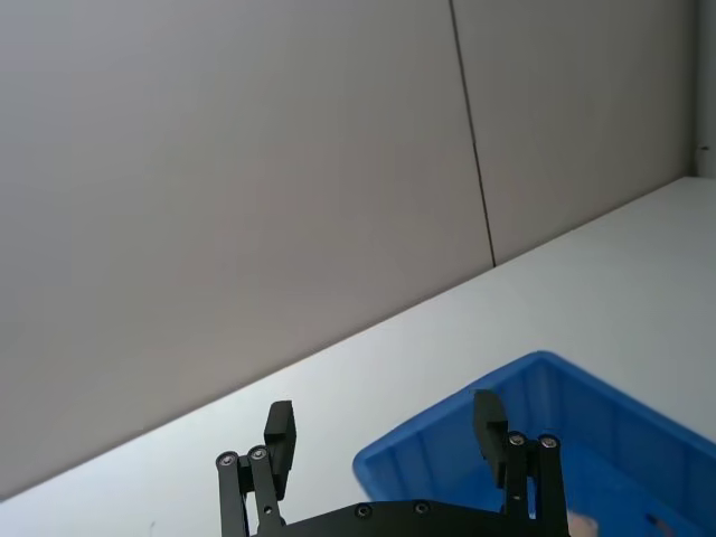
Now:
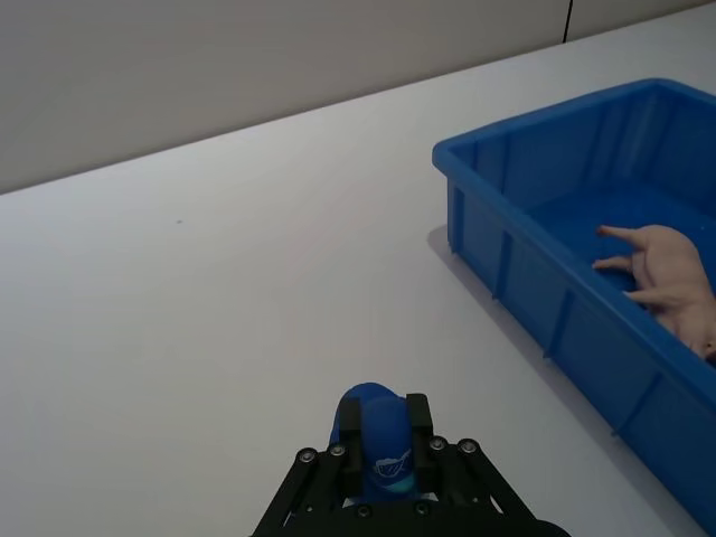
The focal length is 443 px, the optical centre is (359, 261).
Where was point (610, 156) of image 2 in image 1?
[523, 416]
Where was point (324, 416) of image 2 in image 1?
out of view
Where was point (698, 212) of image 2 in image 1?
[608, 466]
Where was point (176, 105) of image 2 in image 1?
[166, 388]
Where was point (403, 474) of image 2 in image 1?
out of view
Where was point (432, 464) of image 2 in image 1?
out of view
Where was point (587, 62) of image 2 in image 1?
[517, 285]
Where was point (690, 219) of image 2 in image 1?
[603, 475]
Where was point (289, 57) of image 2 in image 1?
[259, 331]
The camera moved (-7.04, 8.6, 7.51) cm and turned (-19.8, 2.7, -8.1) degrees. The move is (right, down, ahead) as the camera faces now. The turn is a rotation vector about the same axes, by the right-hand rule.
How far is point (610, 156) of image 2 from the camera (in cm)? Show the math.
Match in image 1: (523, 416)
Lens distortion: small
With the camera's turn undone = (523, 416) rotated by (19.8, -2.7, 8.1) degrees = (479, 275)
Disparity in x = 479 - 610 = -131 px
Pixels from centre = 479 - 359 = 120 px
Depth = (focal length * move right - pixels from centre * move ahead) / disparity = (443 * (-7.04) - 120 * 7.51) / (-131) = (-3118.72 - 901.2) / (-131) = -4019.92 / (-131) = 30.7 cm
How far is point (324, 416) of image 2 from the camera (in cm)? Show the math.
Match in image 1: out of view, so can't triangulate
Depth by eye ~ 21.5 cm
